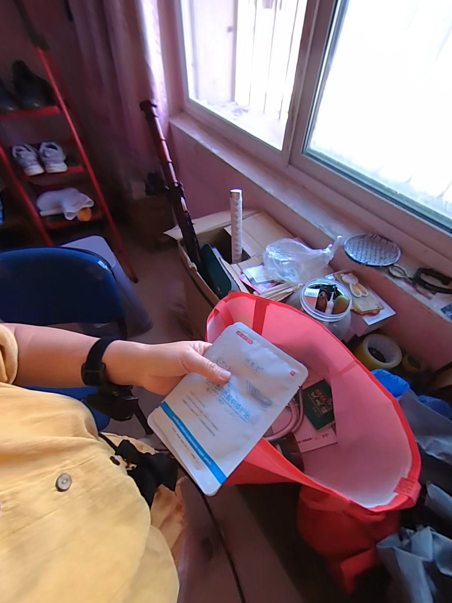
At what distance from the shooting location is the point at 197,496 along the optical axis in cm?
89.8

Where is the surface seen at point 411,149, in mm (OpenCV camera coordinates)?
(959, -777, 1303)

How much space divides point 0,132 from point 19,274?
1.154 meters

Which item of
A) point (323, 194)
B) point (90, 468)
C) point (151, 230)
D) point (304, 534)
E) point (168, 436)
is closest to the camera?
point (90, 468)

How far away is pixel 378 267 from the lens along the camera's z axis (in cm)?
68.4

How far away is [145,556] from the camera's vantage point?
0.206 metres

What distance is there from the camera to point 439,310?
601 mm

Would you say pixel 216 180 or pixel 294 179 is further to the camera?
pixel 216 180

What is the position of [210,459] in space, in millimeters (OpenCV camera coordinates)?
(-16, 171, 257)

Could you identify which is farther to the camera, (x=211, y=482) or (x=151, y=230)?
(x=151, y=230)

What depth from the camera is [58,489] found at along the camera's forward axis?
0.631ft

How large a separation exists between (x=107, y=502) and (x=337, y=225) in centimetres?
85.6

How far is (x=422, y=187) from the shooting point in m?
1.318

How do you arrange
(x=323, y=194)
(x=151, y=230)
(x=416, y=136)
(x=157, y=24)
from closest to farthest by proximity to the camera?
(x=323, y=194) → (x=157, y=24) → (x=416, y=136) → (x=151, y=230)

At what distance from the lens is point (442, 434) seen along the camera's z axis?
17.76 inches

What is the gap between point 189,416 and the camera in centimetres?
29.0

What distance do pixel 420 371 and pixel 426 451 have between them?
0.981 feet

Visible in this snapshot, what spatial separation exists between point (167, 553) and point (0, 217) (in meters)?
1.735

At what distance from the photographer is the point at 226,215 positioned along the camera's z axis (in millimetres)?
998

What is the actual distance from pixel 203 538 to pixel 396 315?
999 millimetres

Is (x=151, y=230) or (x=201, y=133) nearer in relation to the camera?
(x=201, y=133)

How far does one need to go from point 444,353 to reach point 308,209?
58.1cm

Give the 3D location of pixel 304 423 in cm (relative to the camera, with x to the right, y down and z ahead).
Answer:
(19.1, 29.7, 57.8)
